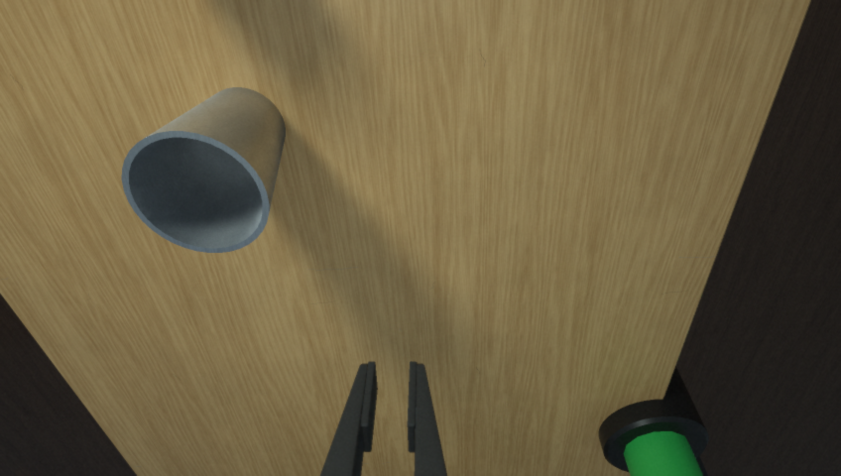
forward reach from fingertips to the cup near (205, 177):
15 centimeters
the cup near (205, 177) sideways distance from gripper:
Left 11 centimeters
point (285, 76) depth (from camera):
28 centimeters
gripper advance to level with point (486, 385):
19 centimeters
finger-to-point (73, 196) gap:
29 centimeters
